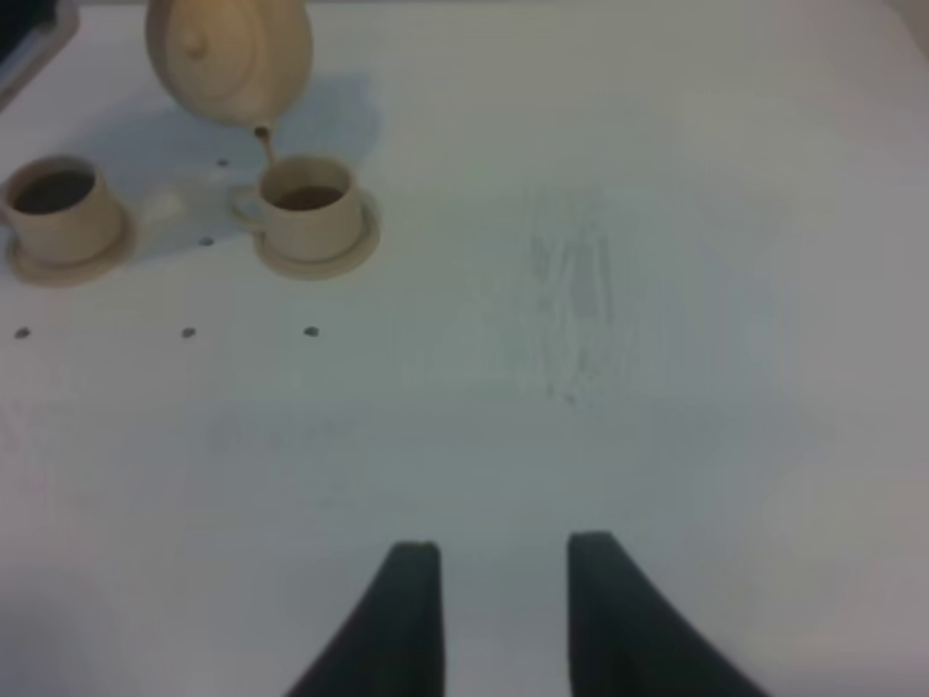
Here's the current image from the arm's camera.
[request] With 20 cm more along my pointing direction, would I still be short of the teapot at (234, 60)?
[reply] Yep
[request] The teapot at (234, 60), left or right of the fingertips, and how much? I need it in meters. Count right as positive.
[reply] -0.114
